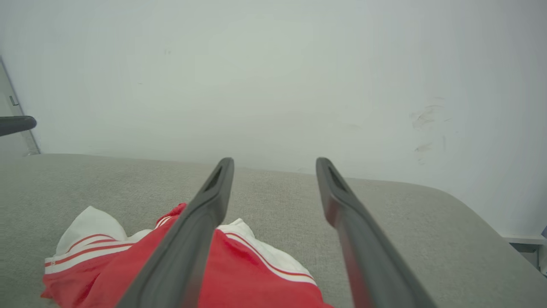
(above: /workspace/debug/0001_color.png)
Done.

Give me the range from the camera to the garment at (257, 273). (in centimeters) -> 18.4 cm.
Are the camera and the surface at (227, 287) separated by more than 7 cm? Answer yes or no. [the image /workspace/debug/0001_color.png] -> Yes.
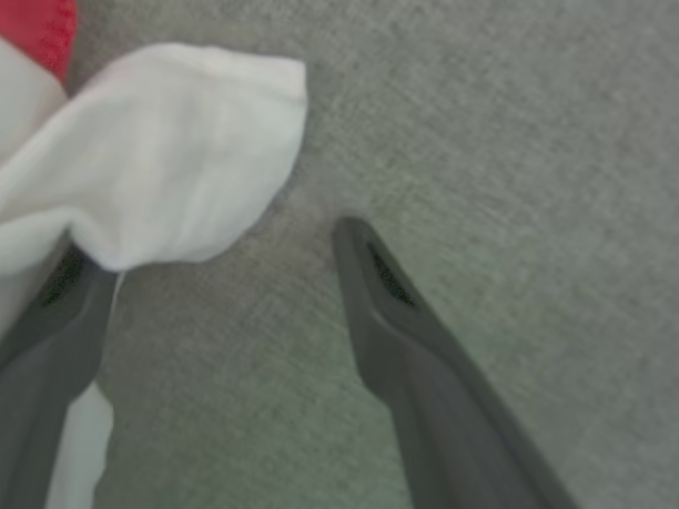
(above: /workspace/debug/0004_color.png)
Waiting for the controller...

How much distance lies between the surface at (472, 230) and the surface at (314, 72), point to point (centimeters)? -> 4.5 cm.
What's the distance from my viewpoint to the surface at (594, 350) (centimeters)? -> 13.5 cm.
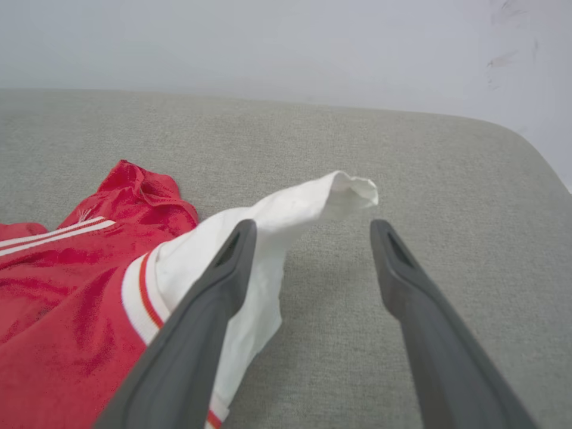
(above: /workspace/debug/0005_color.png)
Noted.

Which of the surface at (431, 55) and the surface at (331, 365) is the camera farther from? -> The surface at (431, 55).
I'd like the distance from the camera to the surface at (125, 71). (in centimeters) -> 60.3 cm.
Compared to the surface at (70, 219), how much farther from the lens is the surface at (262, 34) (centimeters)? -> 27.5 cm.
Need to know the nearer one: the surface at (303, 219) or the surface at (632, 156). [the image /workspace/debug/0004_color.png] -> The surface at (303, 219).
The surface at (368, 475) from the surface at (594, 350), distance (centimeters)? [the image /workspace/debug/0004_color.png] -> 5.7 cm.
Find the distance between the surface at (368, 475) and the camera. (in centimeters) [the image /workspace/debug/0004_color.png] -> 12.2 cm.
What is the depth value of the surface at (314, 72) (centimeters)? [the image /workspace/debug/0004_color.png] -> 9.3 cm.
